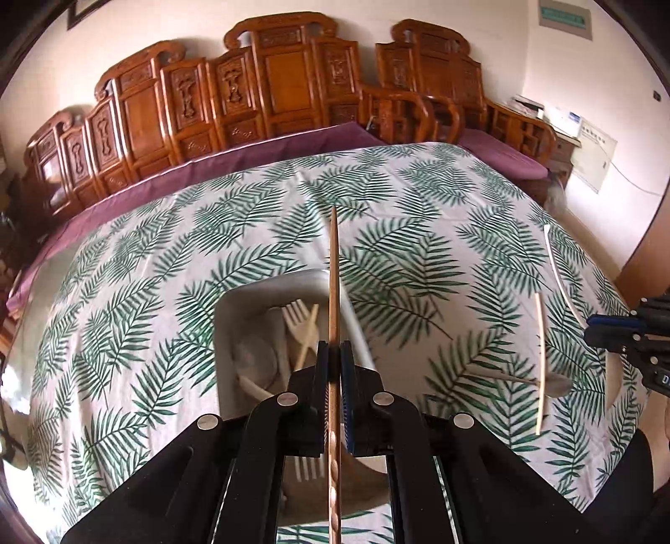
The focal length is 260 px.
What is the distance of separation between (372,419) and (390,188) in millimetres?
442

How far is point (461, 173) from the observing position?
19.68 inches

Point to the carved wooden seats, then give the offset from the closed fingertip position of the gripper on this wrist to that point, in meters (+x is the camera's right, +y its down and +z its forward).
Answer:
[268,96], offset (-0.293, -0.871, 0.764)

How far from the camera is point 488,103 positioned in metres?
1.034

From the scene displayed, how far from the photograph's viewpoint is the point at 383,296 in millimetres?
288

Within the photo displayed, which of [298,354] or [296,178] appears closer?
[298,354]

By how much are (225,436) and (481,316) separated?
0.286m

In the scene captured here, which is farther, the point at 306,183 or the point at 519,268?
the point at 306,183

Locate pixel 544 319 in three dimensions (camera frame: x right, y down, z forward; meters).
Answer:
(0.274, 0.045, 0.253)

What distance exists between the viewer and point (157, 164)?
0.903 m

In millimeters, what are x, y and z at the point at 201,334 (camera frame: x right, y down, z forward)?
(-151, 57, 261)

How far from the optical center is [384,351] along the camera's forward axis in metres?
0.246

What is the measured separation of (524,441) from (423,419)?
216mm

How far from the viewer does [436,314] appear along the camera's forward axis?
270mm

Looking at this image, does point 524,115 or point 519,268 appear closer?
point 519,268

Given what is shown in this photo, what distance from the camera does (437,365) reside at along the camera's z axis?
0.761 ft

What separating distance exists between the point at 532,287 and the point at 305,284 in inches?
12.23

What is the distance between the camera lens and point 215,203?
441 mm
